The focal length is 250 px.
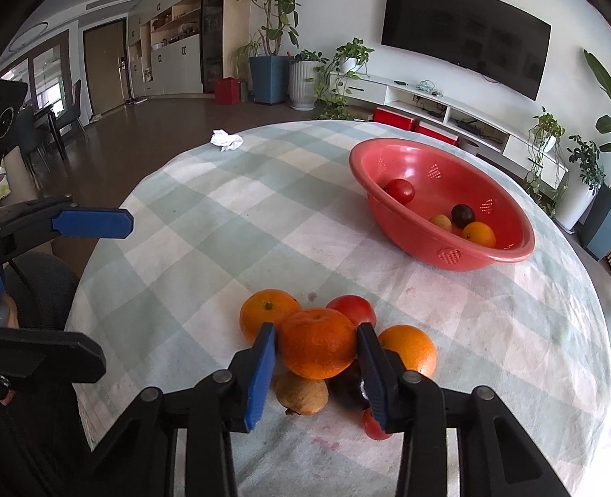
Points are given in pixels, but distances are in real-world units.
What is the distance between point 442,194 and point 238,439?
319mm

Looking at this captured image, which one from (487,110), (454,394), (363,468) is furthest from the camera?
(487,110)

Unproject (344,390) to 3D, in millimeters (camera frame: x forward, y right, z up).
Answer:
(116, 20, -74)

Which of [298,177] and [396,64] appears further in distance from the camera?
[396,64]

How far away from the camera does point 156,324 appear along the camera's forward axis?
0.152 metres

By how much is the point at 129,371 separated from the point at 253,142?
1.129 ft

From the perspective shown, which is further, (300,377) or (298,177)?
(298,177)

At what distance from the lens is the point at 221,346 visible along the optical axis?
14.8 centimetres

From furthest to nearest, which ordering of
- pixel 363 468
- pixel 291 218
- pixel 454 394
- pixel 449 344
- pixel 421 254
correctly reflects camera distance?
pixel 291 218, pixel 421 254, pixel 449 344, pixel 363 468, pixel 454 394

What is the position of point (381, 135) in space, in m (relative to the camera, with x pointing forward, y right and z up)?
(0.434, 0.142, 0.219)

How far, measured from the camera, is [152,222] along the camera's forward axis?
0.754 ft

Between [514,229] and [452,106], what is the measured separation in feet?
6.047

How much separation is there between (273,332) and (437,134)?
2162 mm

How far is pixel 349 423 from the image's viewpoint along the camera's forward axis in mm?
117

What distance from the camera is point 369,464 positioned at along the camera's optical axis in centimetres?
9.8

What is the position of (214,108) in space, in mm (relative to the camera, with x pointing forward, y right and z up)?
(2339, -1008, 1543)

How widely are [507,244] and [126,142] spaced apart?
2.833 meters

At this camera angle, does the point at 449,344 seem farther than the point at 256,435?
Yes

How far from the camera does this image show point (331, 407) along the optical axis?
12.5cm

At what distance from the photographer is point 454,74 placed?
1445 millimetres

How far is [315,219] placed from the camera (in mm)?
240

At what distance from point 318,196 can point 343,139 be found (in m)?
0.185

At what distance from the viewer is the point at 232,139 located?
1.107 ft
